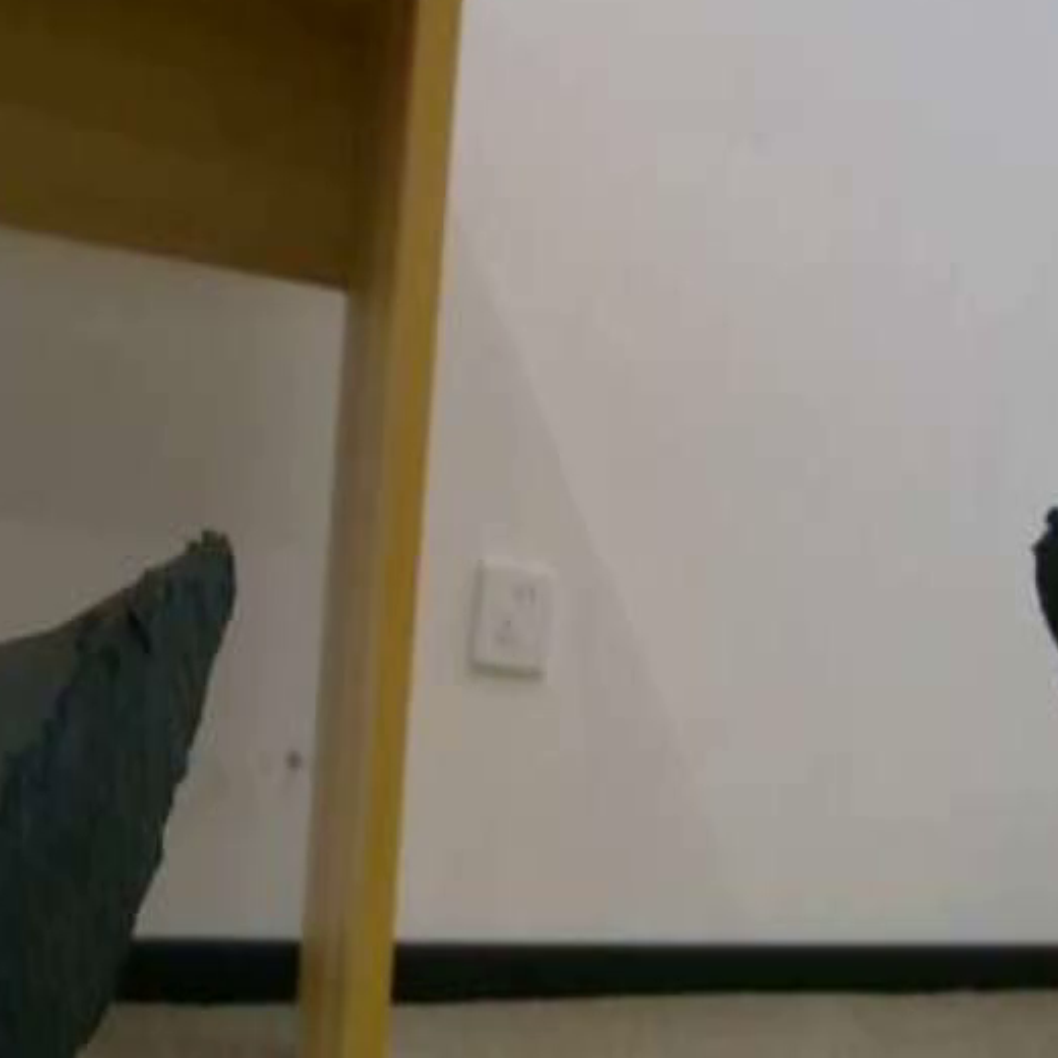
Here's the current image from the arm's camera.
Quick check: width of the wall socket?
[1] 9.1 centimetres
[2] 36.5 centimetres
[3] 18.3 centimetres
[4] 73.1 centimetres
1

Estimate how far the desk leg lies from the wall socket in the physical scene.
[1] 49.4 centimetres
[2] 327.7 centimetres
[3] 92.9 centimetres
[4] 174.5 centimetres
1

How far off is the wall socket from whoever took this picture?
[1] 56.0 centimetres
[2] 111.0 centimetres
2

